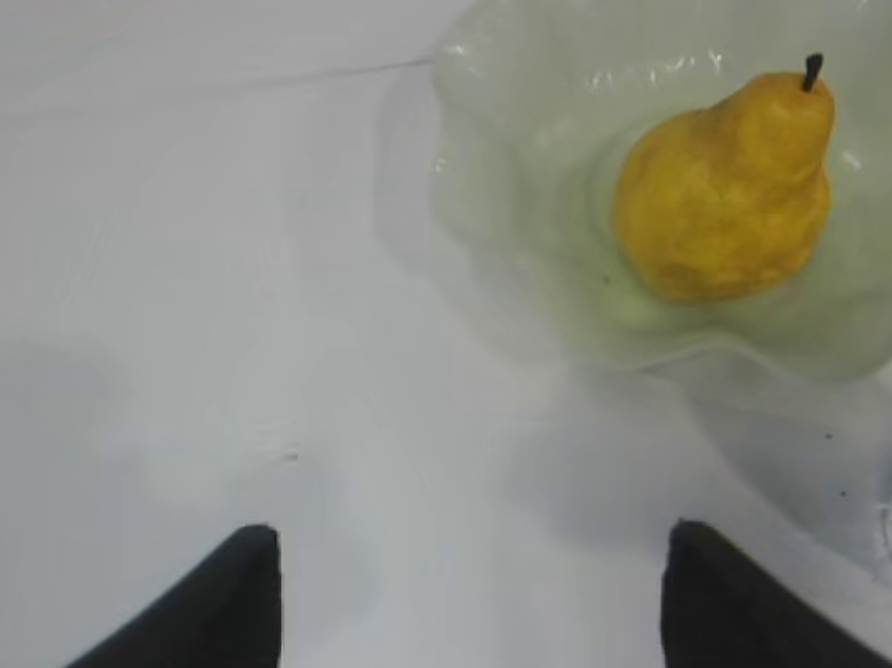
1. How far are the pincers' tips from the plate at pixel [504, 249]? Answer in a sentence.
The distance separating the plate at pixel [504, 249] from the fingertips is 0.184 m.
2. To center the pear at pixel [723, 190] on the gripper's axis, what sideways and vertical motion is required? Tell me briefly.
You'd move 0.084 m to the right and 0.031 m up.
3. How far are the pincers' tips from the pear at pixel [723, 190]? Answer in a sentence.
The distance separating the pear at pixel [723, 190] from the fingertips is 0.194 m.
